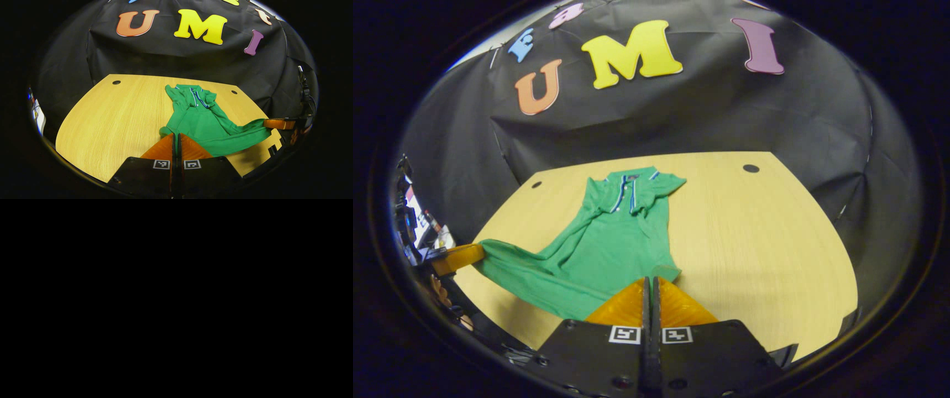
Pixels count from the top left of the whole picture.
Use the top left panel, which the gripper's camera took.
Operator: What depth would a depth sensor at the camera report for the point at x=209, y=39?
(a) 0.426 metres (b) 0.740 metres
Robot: a
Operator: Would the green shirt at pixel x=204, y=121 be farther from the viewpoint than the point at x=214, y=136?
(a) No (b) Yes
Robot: b
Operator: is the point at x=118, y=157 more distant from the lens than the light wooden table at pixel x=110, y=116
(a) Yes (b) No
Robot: b
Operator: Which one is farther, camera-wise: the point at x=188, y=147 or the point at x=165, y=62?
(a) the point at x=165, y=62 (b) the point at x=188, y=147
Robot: a
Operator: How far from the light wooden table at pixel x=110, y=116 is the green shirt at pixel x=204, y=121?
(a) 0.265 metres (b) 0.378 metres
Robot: b
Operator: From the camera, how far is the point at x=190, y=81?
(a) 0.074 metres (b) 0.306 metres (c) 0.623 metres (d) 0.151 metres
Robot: c
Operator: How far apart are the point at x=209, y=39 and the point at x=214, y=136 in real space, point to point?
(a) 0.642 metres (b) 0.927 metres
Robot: a
